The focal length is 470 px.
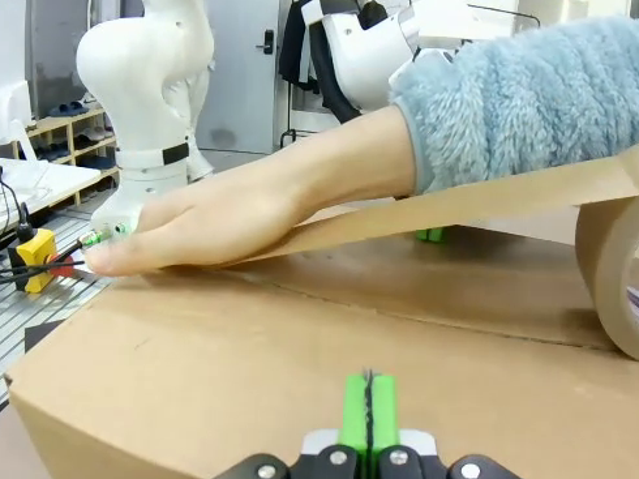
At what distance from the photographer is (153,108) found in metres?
0.629

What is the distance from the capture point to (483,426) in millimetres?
146

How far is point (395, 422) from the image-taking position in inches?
4.70

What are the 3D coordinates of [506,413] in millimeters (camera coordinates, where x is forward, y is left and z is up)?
(154, -69, -64)

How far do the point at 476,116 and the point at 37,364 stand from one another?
0.809ft

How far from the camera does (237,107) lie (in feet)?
12.791

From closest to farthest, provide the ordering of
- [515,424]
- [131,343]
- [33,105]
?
[515,424] < [131,343] < [33,105]

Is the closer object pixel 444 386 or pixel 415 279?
pixel 444 386

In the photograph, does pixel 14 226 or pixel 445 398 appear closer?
pixel 445 398

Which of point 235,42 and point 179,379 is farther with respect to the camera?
point 235,42

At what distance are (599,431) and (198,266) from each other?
21.9 centimetres

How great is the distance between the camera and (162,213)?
10.02 inches

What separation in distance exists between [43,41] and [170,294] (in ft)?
10.991

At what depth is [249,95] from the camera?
3.833 meters

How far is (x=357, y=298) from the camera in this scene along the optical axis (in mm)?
238

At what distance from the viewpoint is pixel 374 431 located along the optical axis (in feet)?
0.380

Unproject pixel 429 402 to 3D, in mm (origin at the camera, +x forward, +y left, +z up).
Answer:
(157, -40, -59)

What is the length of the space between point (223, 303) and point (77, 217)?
33.41 inches

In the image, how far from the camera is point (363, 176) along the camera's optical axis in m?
0.250

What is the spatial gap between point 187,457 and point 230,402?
28mm

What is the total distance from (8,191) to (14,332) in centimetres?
47.4

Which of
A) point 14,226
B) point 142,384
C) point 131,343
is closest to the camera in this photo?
point 142,384

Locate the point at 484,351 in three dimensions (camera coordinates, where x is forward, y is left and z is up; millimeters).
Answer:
(197, -74, -50)
